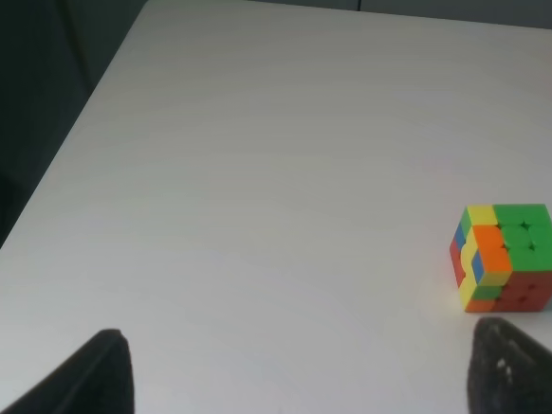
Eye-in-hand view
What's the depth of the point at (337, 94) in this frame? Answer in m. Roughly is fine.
0.56 meters
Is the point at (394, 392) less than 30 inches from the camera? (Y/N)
Y
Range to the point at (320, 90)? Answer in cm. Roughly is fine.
56 centimeters
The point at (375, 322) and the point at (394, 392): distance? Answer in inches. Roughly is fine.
2 inches
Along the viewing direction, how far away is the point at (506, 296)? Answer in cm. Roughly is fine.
40 centimeters
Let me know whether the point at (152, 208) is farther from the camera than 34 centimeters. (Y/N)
Y
